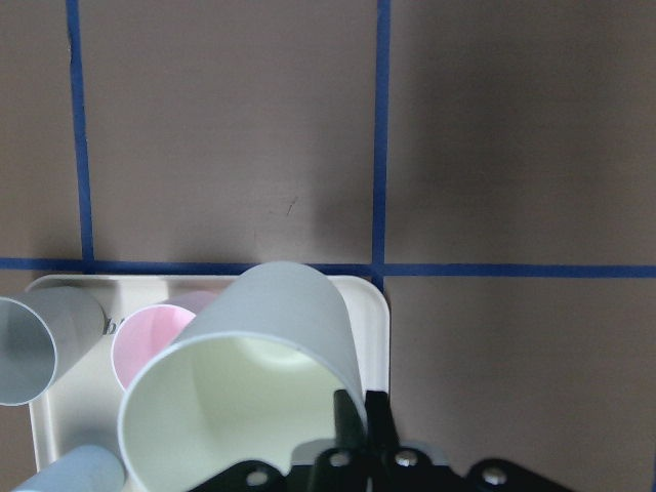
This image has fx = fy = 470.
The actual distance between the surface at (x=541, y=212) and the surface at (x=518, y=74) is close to 4.3 inches.
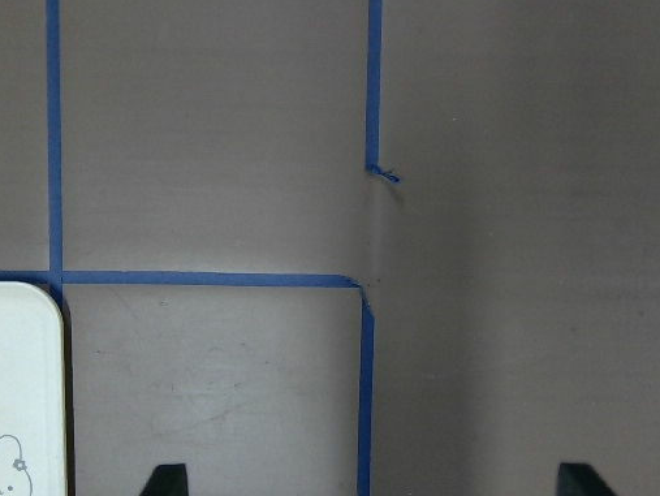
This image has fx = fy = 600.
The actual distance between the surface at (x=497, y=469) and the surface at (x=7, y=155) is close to 17.7 inches.
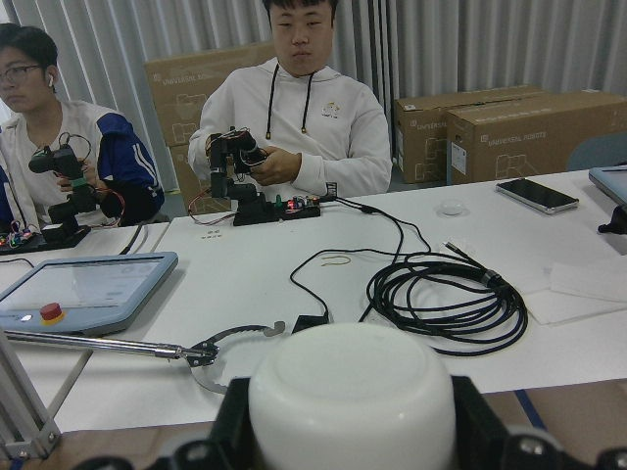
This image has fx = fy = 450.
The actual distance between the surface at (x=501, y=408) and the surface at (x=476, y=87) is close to 120.1 inches.
